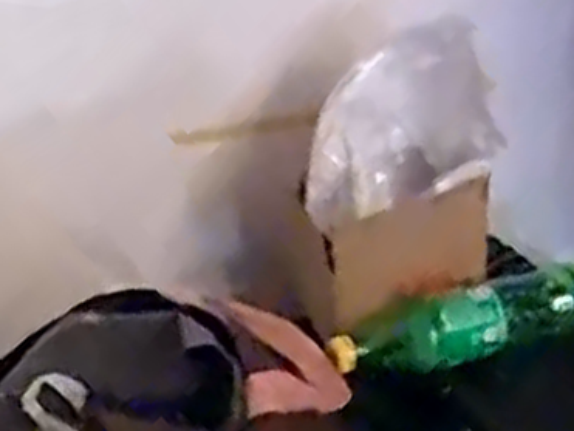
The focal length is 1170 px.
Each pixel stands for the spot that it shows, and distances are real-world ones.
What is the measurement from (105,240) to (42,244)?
0.05m

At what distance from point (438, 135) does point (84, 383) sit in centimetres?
30.2

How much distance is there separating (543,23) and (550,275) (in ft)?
0.66

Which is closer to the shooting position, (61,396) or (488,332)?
(61,396)

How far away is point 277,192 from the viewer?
2.910ft

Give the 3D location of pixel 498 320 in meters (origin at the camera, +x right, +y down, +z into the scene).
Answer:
(0.156, 0.078, 0.860)

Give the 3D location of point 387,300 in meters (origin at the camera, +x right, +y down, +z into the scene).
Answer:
(0.074, 0.063, 0.863)

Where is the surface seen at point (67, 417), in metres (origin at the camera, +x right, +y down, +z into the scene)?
(-0.128, 0.118, 0.705)

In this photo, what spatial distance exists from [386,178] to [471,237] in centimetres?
8.8

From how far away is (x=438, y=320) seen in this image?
2.825 ft

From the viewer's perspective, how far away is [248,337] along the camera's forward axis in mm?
771

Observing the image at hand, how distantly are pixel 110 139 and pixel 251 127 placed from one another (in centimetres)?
12.5

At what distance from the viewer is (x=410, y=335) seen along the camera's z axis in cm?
86.3

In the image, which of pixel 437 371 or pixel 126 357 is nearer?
pixel 126 357

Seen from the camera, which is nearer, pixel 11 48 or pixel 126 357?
pixel 126 357

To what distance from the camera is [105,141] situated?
3.089 feet

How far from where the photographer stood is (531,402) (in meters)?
0.86

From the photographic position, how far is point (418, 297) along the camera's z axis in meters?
0.87

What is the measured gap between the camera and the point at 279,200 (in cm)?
88.7

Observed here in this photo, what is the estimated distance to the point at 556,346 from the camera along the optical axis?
2.819 feet
